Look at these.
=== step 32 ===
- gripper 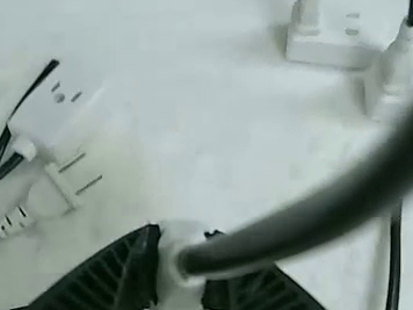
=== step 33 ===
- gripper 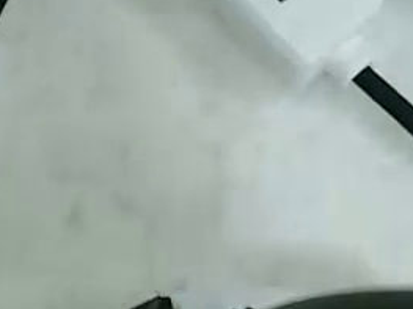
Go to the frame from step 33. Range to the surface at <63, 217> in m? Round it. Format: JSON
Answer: {"estimate_m": 0.18}
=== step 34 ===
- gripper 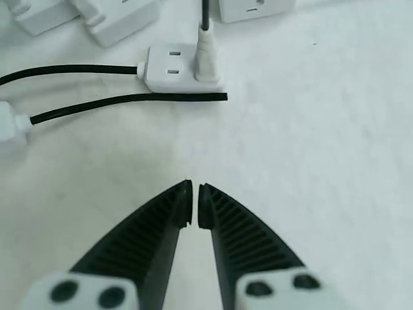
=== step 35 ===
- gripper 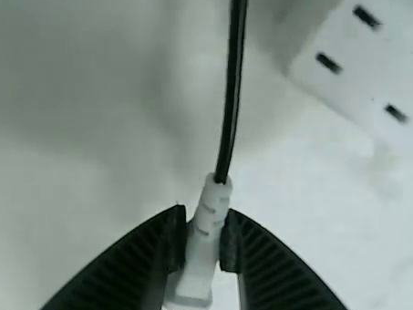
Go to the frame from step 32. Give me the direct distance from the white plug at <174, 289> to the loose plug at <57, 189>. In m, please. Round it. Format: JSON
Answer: {"estimate_m": 0.14}
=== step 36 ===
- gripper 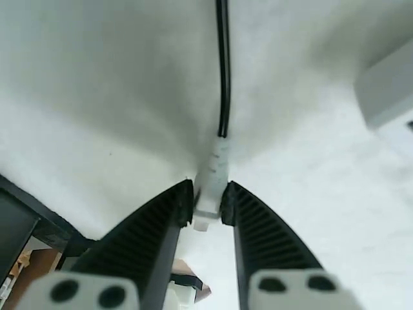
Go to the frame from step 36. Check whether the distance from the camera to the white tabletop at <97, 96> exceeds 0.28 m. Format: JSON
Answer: {"estimate": false}
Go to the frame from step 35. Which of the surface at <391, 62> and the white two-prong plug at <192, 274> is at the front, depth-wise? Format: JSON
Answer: {"estimate": "surface at <391, 62>"}
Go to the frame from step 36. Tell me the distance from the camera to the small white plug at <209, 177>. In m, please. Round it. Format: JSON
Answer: {"estimate_m": 0.12}
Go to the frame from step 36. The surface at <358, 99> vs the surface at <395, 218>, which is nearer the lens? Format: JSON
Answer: {"estimate": "surface at <358, 99>"}
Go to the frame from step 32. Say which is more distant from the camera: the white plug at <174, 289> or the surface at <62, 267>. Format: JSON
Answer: {"estimate": "surface at <62, 267>"}
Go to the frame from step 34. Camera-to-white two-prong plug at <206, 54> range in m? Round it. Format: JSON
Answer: {"estimate_m": 0.15}
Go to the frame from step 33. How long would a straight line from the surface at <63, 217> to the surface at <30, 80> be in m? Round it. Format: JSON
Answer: {"estimate_m": 0.04}
